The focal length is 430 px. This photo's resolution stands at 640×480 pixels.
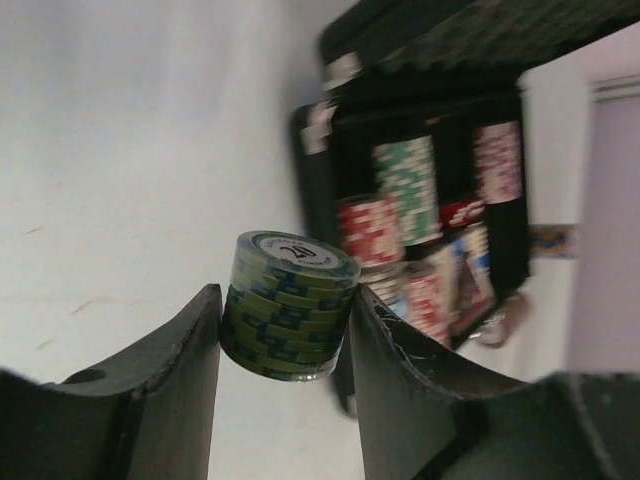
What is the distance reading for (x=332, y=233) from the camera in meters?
0.249

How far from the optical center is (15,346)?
0.162 m

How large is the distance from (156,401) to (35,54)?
0.529ft

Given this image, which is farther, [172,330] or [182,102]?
[182,102]

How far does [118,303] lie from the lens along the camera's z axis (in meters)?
0.191

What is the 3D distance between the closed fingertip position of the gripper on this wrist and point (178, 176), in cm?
9.7

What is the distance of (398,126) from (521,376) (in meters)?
0.435

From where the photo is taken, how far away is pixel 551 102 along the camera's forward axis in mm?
595

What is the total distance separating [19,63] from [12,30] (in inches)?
0.47

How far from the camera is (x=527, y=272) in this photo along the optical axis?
1.510 ft

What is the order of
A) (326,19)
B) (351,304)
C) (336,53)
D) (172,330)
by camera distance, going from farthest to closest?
1. (326,19)
2. (336,53)
3. (351,304)
4. (172,330)

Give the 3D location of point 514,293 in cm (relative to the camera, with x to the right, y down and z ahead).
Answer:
(19.1, 5.3, 43.3)

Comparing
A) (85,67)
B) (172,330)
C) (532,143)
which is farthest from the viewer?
(532,143)

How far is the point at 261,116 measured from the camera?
0.243 metres

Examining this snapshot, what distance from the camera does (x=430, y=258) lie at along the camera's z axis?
0.332m

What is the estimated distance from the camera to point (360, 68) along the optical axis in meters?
0.202

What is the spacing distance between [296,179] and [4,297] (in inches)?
6.41

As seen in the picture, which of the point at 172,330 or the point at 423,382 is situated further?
the point at 172,330

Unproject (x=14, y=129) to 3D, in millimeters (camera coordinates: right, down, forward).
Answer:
(-118, -43, 158)

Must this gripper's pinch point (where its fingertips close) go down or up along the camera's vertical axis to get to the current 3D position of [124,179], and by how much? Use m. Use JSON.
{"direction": "up", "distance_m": 0.045}

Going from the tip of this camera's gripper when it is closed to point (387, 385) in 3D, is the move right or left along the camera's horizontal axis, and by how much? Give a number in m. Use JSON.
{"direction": "right", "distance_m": 0.025}

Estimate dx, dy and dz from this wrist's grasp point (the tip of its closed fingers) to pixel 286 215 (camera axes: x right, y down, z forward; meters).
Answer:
(-0.010, -0.033, 0.112)

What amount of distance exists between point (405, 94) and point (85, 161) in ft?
0.623

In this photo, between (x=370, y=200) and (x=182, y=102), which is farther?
(x=370, y=200)

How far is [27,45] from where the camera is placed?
0.159 m

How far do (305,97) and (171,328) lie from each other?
20.2 cm

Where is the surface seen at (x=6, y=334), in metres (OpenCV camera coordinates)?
(-0.122, 0.037, 0.159)
